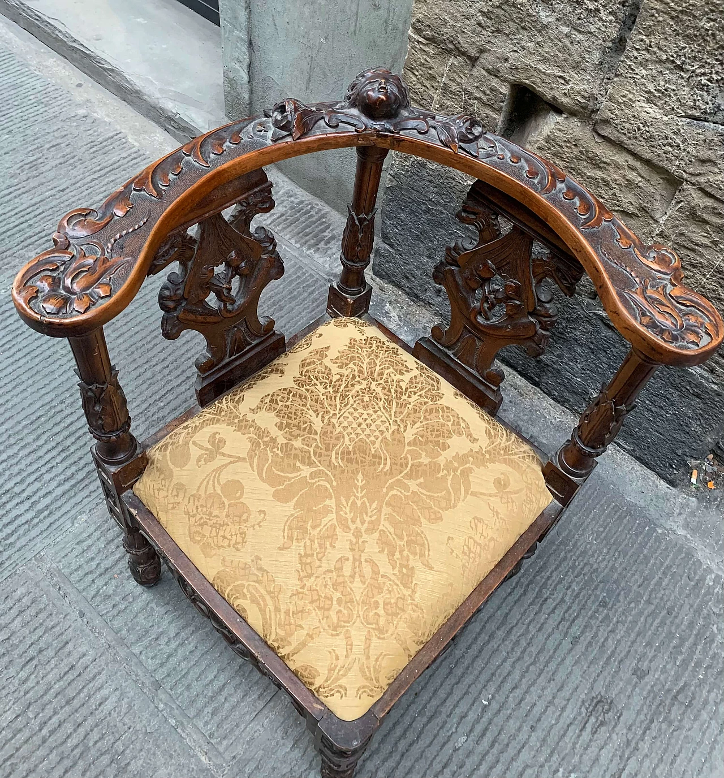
The width across the carved front leg at 113,446 works out to 0.2 ft.
The gold damask seat cushion is approximately 1.6 ft in width.
